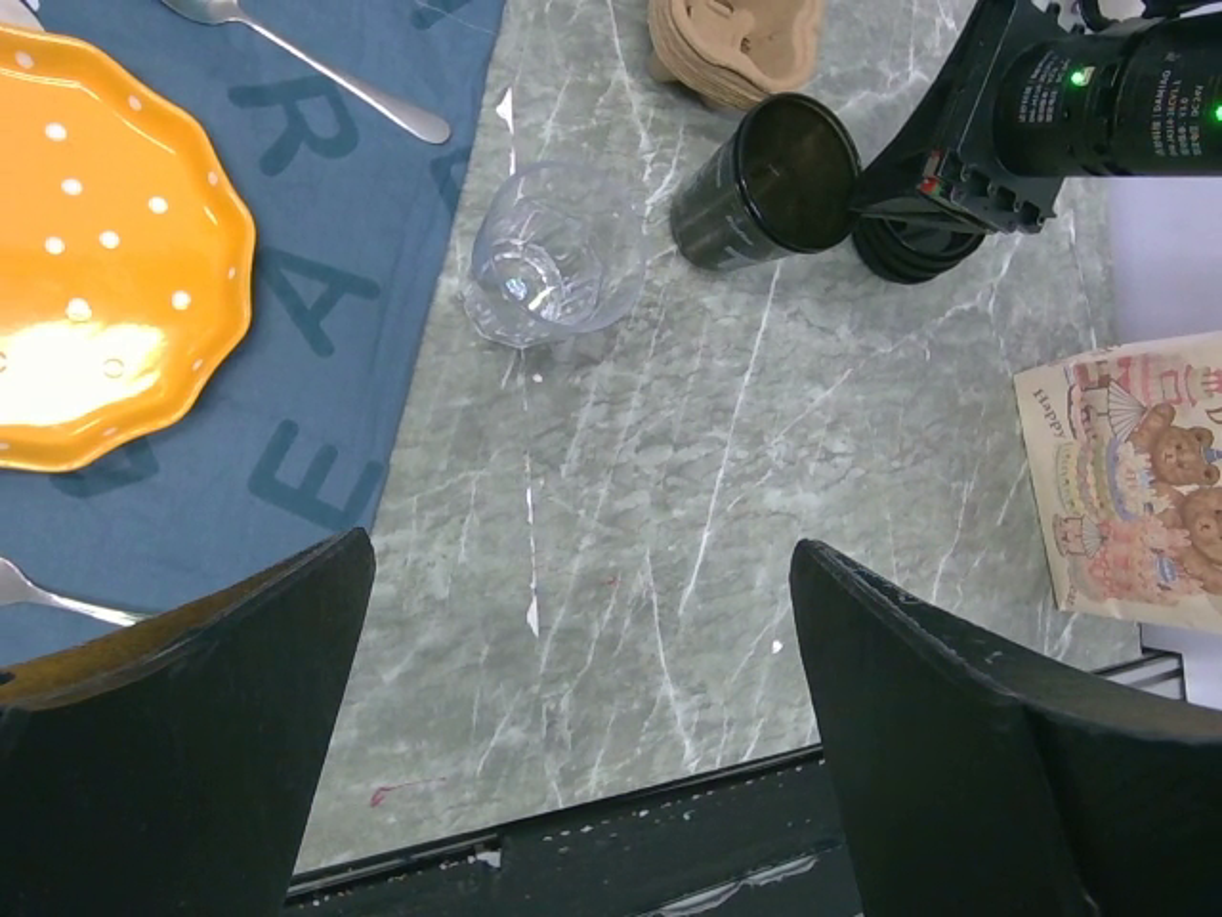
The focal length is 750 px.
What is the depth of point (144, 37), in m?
0.359
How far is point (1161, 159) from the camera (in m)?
0.284
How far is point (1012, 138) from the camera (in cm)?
33.2
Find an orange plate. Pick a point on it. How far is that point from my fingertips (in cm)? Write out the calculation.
Where the fingertips would meet: at (578, 552), depth ≈ 14.9 cm
Orange plate: at (125, 224), depth ≈ 34.8 cm
Forward = object depth - fingertip depth = 34.8 - 14.9 = 19.9 cm
Right of the fingertips ≈ -22.2 cm
Down from the fingertips ≈ -13.0 cm
Straight-line distance = √(forward² + right² + down²) = √(19.9² + (-22.2)² + (-13.0)²) = 32.5 cm
